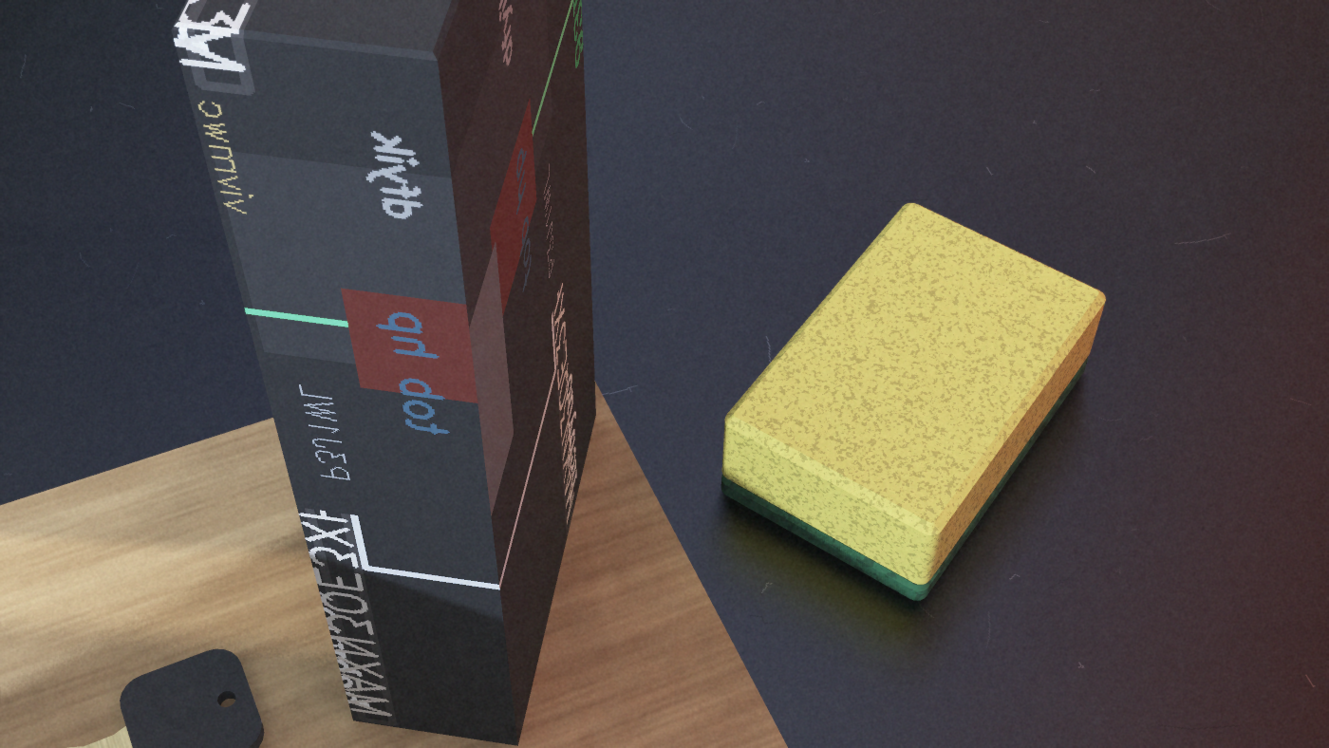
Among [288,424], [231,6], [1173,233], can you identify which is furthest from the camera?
[1173,233]

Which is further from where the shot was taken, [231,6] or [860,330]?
[860,330]

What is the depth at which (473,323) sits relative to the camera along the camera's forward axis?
0.289 metres

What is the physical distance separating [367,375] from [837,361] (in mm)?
156

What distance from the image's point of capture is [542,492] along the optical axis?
38.4cm

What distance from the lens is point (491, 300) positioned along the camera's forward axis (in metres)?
0.301

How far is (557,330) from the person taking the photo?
1.231 feet

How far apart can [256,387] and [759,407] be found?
0.433 feet

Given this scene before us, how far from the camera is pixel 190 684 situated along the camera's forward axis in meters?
0.402

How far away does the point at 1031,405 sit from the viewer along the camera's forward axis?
1.388 ft

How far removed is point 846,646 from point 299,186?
19.7 centimetres

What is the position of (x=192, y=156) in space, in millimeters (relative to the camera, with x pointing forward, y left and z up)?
(512, 133, 61)

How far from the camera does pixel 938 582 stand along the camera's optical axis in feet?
1.394

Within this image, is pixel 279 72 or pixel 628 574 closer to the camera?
pixel 279 72

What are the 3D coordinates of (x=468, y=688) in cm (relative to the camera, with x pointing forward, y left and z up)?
(38.0, 4.1, -6.6)

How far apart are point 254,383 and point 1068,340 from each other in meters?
0.203

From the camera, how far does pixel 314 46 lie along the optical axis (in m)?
0.245
